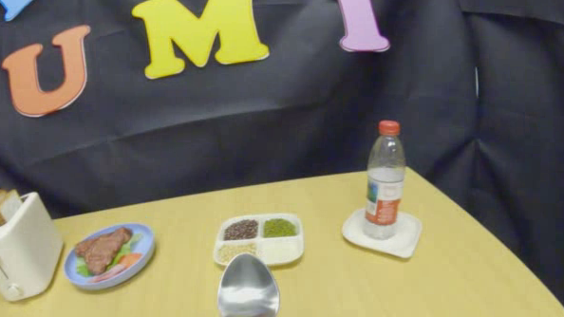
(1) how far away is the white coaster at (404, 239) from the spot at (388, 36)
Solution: 0.748 m
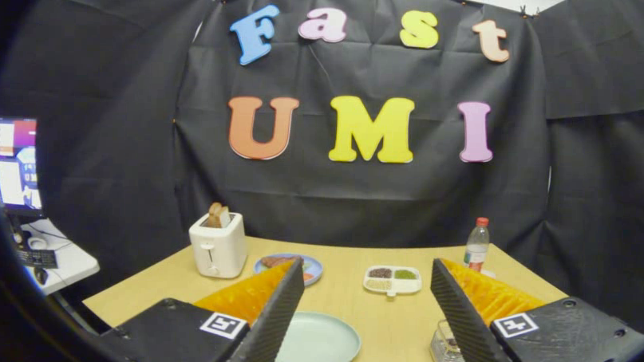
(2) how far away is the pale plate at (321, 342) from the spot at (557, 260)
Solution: 1.118 m
